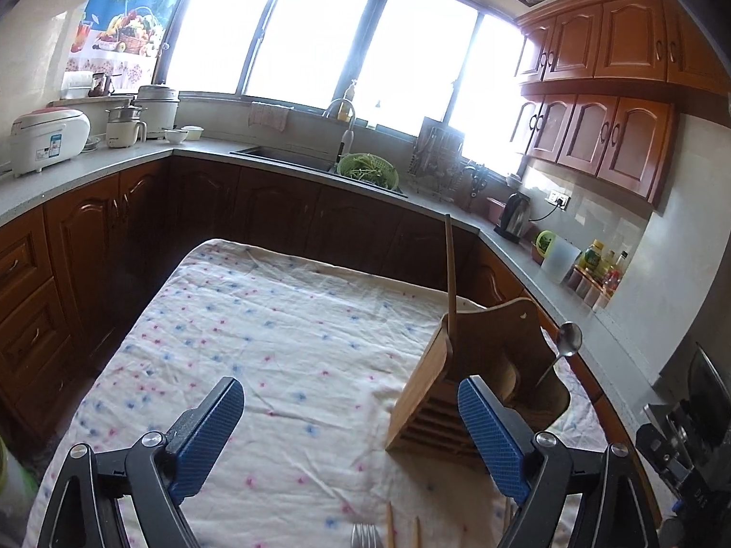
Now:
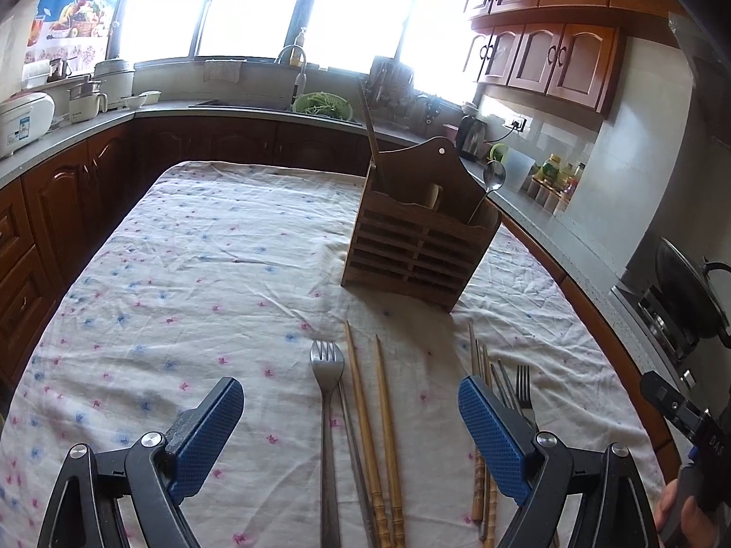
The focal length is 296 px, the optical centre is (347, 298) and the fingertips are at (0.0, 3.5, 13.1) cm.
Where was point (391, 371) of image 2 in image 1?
out of view
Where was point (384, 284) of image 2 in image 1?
[431, 452]
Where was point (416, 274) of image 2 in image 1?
[468, 449]
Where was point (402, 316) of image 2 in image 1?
[445, 489]
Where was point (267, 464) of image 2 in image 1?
out of view
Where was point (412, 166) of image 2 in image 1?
[489, 332]
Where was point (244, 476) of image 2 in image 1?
out of view
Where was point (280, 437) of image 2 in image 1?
out of view
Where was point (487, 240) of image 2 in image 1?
[550, 421]
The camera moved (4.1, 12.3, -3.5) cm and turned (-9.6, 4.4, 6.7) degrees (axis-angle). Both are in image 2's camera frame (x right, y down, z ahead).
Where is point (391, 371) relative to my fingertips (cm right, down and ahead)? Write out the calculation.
Match in image 1: out of view, so can't triangulate
Estimated depth ≈ 26.2 cm
Right of the camera ≈ 4.0 cm
Down from the camera ≈ 6.7 cm
Offset = (right, down, depth) − fingertips = (4.0, 6.7, 26.2) − (0.0, 3.5, 13.1) = (4.0, 3.2, 13.1) cm
Between the fingers? no
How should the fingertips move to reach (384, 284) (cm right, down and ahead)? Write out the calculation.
Match in image 1: (431, 452)
Lens distortion: too large to triangulate
Estimated depth ≈ 33.7 cm
Right of the camera = (x − centre x) × depth ÷ focal length = (384 − 347) × 33.7 ÷ 296 = 4.2 cm
Down from the camera = (y − centre y) × depth ÷ focal length = (284 − 298) × 33.7 ÷ 296 = -1.6 cm
Offset = (right, down, depth) − fingertips = (4.2, -1.6, 33.7) − (0.0, 3.5, 13.1) = (4.2, -5.1, 20.6) cm
Between the fingers? no
